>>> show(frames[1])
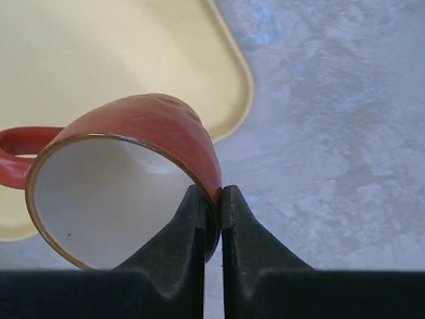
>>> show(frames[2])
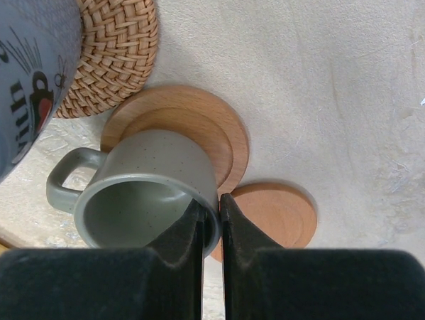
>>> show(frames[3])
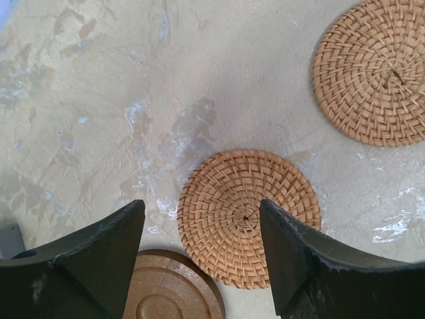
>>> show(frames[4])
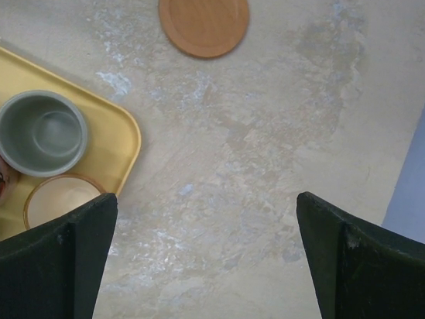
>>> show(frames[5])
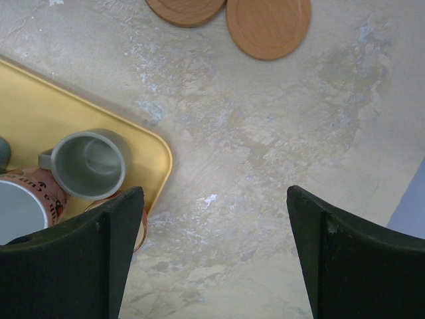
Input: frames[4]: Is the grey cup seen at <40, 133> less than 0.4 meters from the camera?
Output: yes
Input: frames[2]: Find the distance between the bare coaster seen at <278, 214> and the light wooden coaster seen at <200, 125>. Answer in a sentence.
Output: That's roughly 0.093 meters.
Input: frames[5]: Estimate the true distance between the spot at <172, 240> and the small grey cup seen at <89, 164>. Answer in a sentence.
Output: It's about 0.136 meters.
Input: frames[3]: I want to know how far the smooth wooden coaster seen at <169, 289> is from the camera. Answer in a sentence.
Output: It's 0.205 meters away.
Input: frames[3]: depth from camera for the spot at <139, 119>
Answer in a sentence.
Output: It's roughly 0.207 meters from the lens.
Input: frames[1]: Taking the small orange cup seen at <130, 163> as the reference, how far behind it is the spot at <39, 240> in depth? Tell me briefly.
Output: Close to 0.142 meters.
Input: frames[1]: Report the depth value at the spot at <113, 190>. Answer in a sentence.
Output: It's 0.172 meters away.
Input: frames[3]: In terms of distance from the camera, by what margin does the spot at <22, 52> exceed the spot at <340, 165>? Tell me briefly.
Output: 0.037 meters.
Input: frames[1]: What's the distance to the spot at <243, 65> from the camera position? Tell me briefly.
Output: 0.247 meters or so.
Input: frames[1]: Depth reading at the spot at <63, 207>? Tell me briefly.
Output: Roughly 0.153 meters from the viewpoint.
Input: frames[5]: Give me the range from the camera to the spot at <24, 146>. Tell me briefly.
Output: Estimated at 0.279 meters.
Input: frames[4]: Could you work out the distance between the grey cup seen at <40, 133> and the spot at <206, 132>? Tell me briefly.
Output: roughly 0.156 meters
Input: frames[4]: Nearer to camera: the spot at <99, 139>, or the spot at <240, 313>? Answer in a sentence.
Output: I'd say the spot at <99, 139>.
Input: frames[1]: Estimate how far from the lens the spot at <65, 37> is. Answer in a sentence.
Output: It's about 0.246 meters away.
